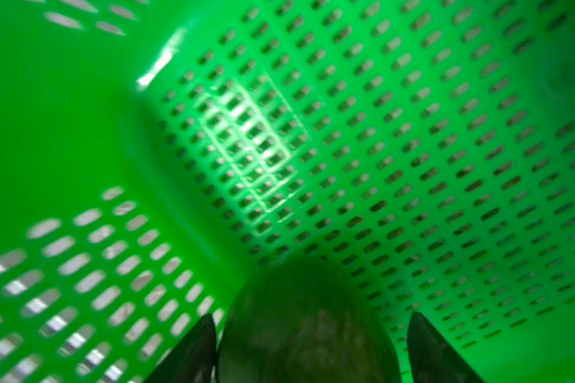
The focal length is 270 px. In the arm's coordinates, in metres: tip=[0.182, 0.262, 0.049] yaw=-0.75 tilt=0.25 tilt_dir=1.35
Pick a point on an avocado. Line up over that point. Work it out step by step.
Avocado: pixel (307, 357)
Going straight down, the gripper lands at: (314, 328)
Offset right in the picture ≈ 0.000 m
Offset up in the picture ≈ 0.004 m
Picture right, in the arm's axes = (cos(yaw), sin(yaw)) = (cos(-0.75), sin(-0.75)) = (0.732, -0.682)
Picture up, in the arm's axes = (-sin(yaw), cos(yaw)) = (0.682, 0.732)
Move = offset right × picture right + offset up × picture up = 0.000 × (0.732, -0.682) + 0.004 × (0.682, 0.732) = (0.003, 0.003) m
Target = tip + move = (0.182, 0.262) + (0.003, 0.003) = (0.185, 0.265) m
Distance to move = √(0.003² + 0.003²) = 0.004 m
Lined up before the move (within 0.02 m)? 0.004 < 0.02, so yes
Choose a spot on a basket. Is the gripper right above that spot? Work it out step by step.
Basket: pixel (435, 141)
Going straight down, the gripper lands at: (314, 328)
Offset right in the picture ≈ 0.046 m
Offset up in the picture ≈ 0.056 m
Picture right, in the arm's axes = (cos(yaw), sin(yaw)) = (cos(-0.75), sin(-0.75)) = (0.732, -0.682)
Picture up, in the arm's axes = (-sin(yaw), cos(yaw)) = (0.682, 0.732)
Move = offset right × picture right + offset up × picture up = 0.046 × (0.732, -0.682) + 0.056 × (0.682, 0.732) = (0.072, 0.010) m
Target = tip + move = (0.182, 0.262) + (0.072, 0.010) = (0.254, 0.272) m
Distance to move = √(0.072² + 0.010²) = 0.073 m
Lined up (within 0.02 m)? 0.073 ≥ 0.02, so no
